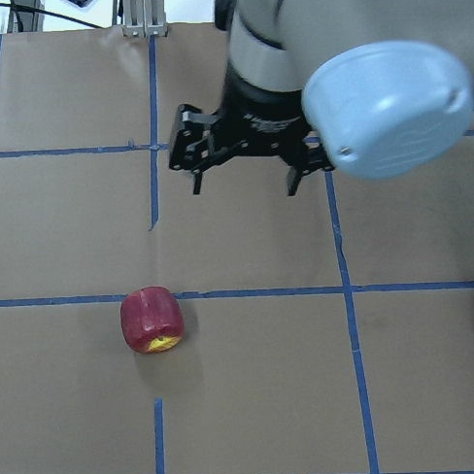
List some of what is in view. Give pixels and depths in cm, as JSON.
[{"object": "black power brick", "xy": [27, 12], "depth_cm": 117.7}]
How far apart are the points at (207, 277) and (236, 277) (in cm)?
3.8
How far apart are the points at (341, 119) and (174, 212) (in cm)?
59.6
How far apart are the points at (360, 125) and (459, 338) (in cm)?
58.6
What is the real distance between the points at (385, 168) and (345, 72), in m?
0.061
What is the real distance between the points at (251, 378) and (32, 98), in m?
0.543
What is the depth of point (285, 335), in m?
0.851
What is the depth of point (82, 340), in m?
0.864
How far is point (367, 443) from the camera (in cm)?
79.4
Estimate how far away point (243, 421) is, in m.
0.809
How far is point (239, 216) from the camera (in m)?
0.928
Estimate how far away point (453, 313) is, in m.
0.855
